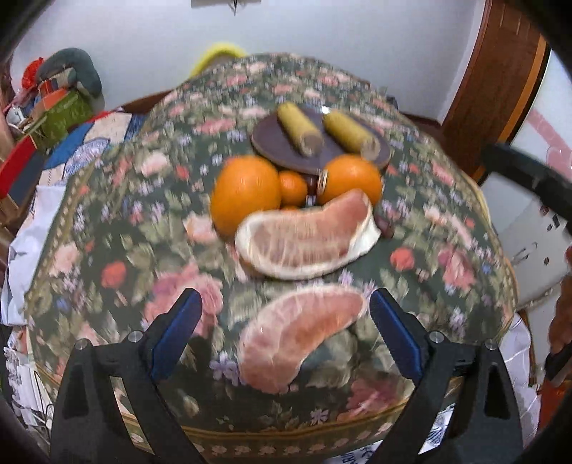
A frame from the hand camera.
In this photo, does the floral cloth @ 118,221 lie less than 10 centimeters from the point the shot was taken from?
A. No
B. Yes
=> A.
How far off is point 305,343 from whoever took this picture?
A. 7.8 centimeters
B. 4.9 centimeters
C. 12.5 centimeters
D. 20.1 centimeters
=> C.
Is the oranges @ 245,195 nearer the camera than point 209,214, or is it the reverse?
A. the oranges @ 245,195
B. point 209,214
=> A.
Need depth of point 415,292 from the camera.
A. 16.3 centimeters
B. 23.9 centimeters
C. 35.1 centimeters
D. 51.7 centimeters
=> A.
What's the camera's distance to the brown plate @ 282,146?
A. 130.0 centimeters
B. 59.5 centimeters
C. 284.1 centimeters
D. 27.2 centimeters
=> D.
